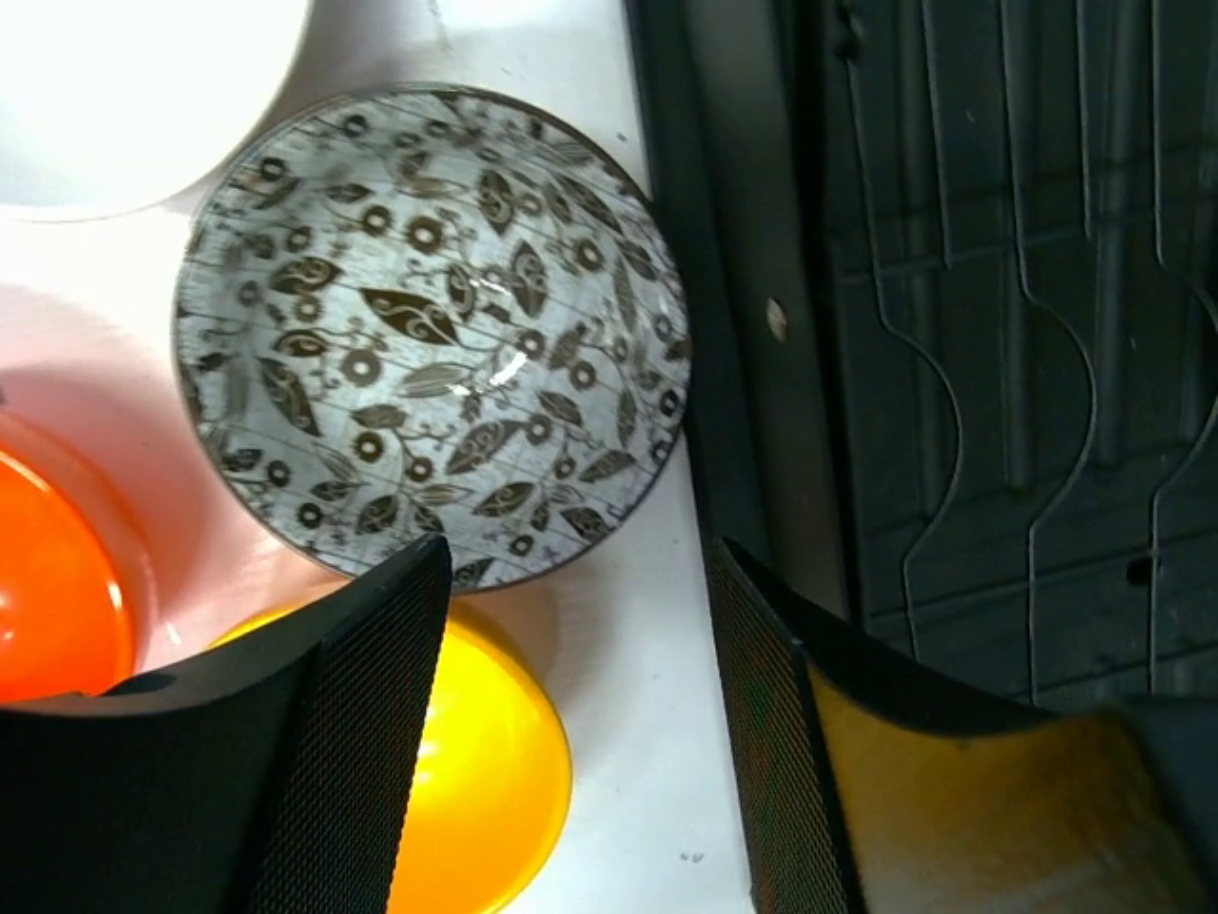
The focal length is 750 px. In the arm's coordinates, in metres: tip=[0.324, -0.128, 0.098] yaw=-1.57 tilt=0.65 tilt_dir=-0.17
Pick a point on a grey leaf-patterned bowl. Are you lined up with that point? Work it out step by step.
Grey leaf-patterned bowl: pixel (432, 324)
Spot straight below the gripper: (559, 475)
Error right in the picture: about -0.035 m
Error up in the picture: about 0.040 m
Picture right, in the arm's axes = (cos(yaw), sin(yaw)) = (cos(-1.57), sin(-1.57)) = (0.001, -1.000)
Picture up, in the arm's axes = (-sin(yaw), cos(yaw)) = (1.000, 0.001)
Move = error right * picture right + error up * picture up = -0.035 * (0.001, -1.000) + 0.040 * (1.000, 0.001) = (0.040, 0.035) m
Target = tip + move = (0.324, -0.128) + (0.040, 0.035) = (0.364, -0.093) m
Distance to move = sqrt(0.040^2 + 0.035^2) = 0.053 m
Lined up (within 0.02 m)? 0.053 >= 0.02, so no
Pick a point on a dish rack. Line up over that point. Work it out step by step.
Dish rack: pixel (937, 208)
Spot straight below the gripper: (559, 475)
Error right in the picture: about 0.103 m
Error up in the picture: about 0.072 m
Picture right, in the arm's axes = (cos(yaw), sin(yaw)) = (cos(-1.57), sin(-1.57)) = (0.001, -1.000)
Picture up, in the arm's axes = (-sin(yaw), cos(yaw)) = (1.000, 0.001)
Move = error right * picture right + error up * picture up = 0.103 * (0.001, -1.000) + 0.072 * (1.000, 0.001) = (0.072, -0.103) m
Target = tip + move = (0.324, -0.128) + (0.072, -0.103) = (0.396, -0.231) m
Distance to move = sqrt(0.072^2 + (-0.103)^2) = 0.126 m
Lined up before moving (within 0.02 m)? 0.126 >= 0.02, so no
